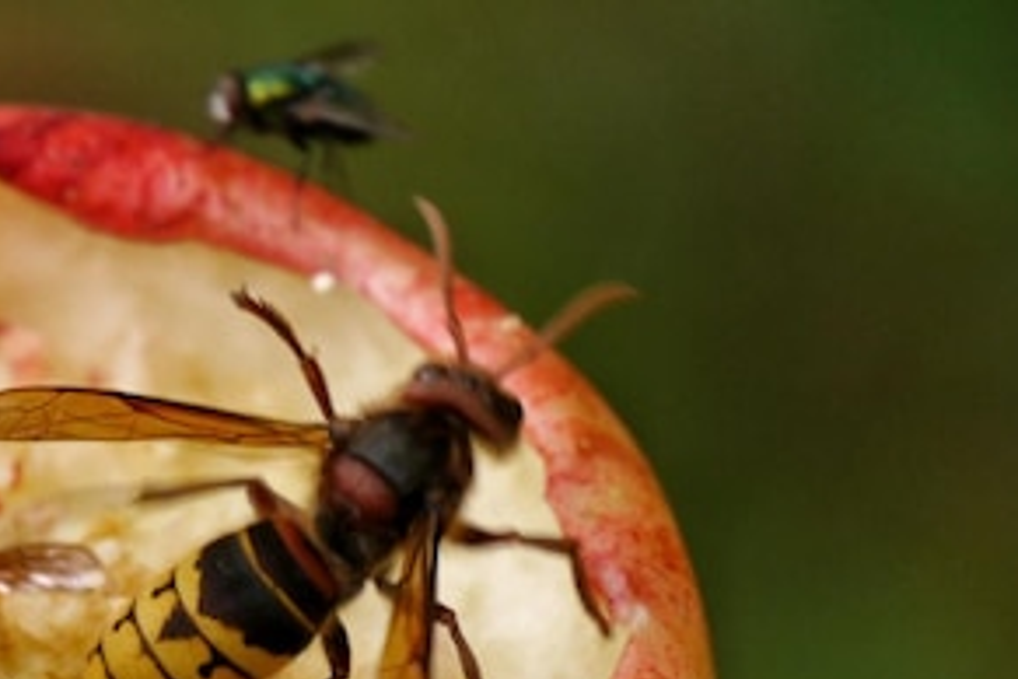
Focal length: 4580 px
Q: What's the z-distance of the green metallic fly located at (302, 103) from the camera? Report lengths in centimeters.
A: It's 23.8cm away.
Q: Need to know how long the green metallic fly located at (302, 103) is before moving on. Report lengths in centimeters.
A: It measures roughly 1.0cm.
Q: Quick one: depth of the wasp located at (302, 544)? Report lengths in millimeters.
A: 188mm or so.
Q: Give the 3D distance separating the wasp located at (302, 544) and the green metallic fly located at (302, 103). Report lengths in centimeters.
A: It comes to 5.6cm.
